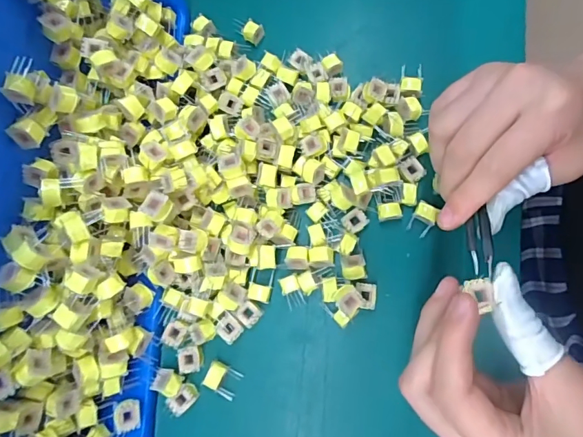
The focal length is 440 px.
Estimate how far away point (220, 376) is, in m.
0.28
